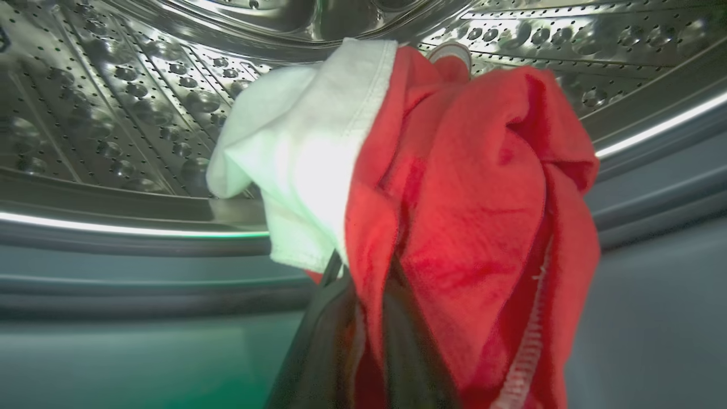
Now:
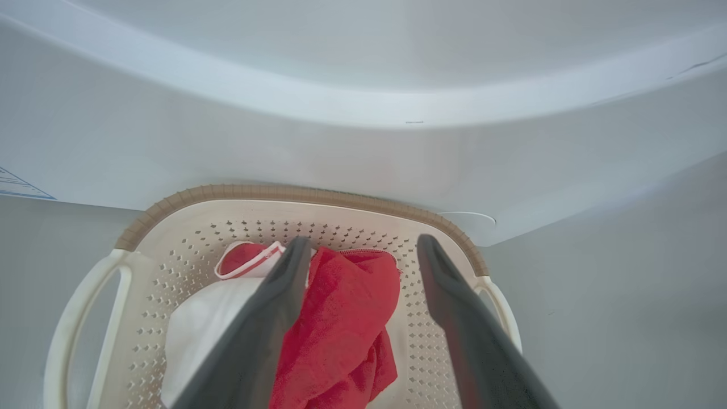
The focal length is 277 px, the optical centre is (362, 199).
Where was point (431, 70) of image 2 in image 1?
out of view
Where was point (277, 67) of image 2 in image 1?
out of view
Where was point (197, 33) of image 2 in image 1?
out of view
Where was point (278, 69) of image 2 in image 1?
out of view
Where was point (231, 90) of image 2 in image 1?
out of view
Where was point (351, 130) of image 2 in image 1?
out of view
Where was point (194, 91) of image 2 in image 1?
out of view
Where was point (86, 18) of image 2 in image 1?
out of view
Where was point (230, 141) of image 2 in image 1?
out of view
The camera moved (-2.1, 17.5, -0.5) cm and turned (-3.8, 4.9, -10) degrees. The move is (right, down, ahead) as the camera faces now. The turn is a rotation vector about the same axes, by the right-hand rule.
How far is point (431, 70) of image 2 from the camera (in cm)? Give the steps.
In image 1: out of view, so can't triangulate
Depth by eye: about 14.6 cm
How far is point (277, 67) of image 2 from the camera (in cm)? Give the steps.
In image 1: out of view, so can't triangulate
Depth by eye: about 14.7 cm
